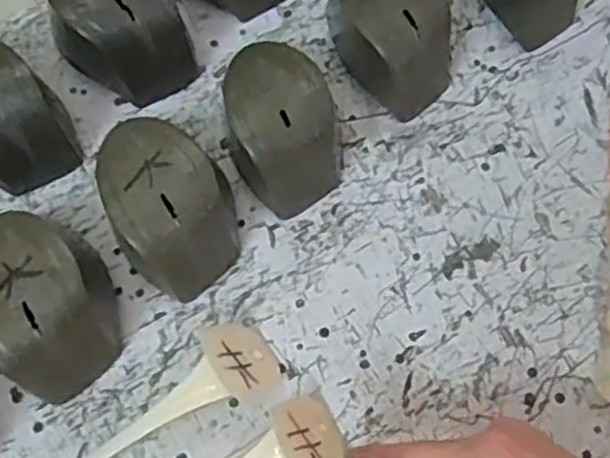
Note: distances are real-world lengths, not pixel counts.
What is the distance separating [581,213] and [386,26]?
17.7 centimetres

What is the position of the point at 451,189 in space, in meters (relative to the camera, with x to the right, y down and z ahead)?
(0.098, -0.026, 0.490)

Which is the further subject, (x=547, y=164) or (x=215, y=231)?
(x=547, y=164)

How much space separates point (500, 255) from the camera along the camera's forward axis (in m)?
0.472

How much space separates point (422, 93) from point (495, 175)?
74 millimetres

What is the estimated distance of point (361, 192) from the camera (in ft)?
1.606

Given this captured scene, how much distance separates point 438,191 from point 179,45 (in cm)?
19.5

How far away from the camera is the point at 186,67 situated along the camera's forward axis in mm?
501

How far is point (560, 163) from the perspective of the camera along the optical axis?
49.5 cm

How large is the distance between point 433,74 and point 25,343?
30.1cm

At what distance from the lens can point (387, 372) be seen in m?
0.450

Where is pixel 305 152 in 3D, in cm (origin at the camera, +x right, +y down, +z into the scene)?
(0.1, -4.6, 44.3)

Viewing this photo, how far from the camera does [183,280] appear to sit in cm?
44.6

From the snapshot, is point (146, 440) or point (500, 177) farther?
point (500, 177)

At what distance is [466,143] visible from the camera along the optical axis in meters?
0.501

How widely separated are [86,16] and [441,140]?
0.793 feet

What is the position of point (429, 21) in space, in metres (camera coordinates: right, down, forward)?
(0.079, -0.131, 0.466)

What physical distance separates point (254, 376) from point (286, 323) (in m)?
0.046

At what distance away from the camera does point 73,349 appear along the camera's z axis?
0.419 m

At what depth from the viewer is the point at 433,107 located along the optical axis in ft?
1.673

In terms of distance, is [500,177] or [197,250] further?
[500,177]
